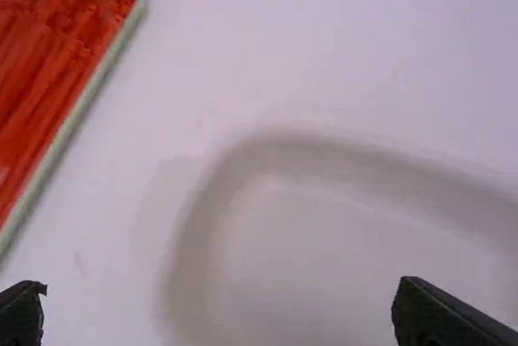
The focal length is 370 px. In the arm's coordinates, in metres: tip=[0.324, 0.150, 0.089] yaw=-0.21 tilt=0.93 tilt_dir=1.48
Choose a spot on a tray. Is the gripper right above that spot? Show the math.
Tray: at (25, 204)
Going straight down, the gripper lands at: (259, 326)
Error right in the picture ≈ -0.160 m
Error up in the picture ≈ 0.081 m
Picture right, in the arm's axes = (cos(yaw), sin(yaw)) = (cos(-0.21), sin(-0.21)) = (0.978, -0.208)
Picture up, in the arm's axes = (-sin(yaw), cos(yaw)) = (0.208, 0.978)
Move = error right * picture right + error up * picture up = -0.160 * (0.978, -0.208) + 0.081 * (0.208, 0.978) = (-0.140, 0.112) m
Target = tip + move = (0.324, 0.150) + (-0.140, 0.112) = (0.184, 0.262) m
Length of the move = sqrt((-0.140)^2 + 0.112^2) = 0.179 m
Lined up (within 0.02 m)? 0.179 >= 0.02, so no
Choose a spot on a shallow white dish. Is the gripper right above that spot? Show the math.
Shallow white dish: at (304, 228)
Going straight down, the gripper lands at: (259, 326)
Error right in the picture ≈ 0.029 m
Error up in the picture ≈ 0.054 m
Picture right, in the arm's axes = (cos(yaw), sin(yaw)) = (cos(-0.21), sin(-0.21)) = (0.978, -0.208)
Picture up, in the arm's axes = (-sin(yaw), cos(yaw)) = (0.208, 0.978)
Move = error right * picture right + error up * picture up = 0.029 * (0.978, -0.208) + 0.054 * (0.208, 0.978) = (0.040, 0.047) m
Target = tip + move = (0.324, 0.150) + (0.040, 0.047) = (0.364, 0.197) m
Length of the move = sqrt(0.040^2 + 0.047^2) = 0.062 m
Lined up (within 0.02 m)? 0.062 >= 0.02, so no
